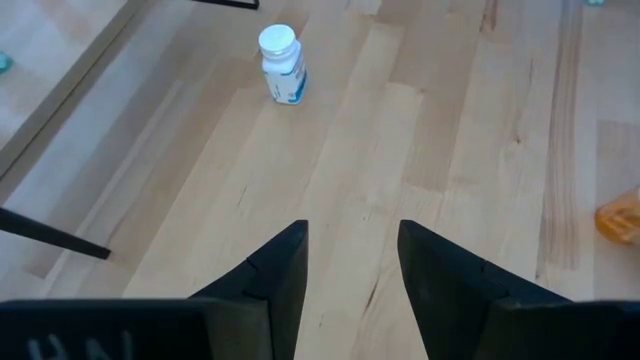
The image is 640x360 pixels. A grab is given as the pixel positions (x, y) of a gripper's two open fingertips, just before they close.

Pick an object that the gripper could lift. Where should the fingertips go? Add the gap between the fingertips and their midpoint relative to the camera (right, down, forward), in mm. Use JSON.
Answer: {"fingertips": [[257, 57], [307, 64]], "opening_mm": 61, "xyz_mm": [-47, -139, 368]}

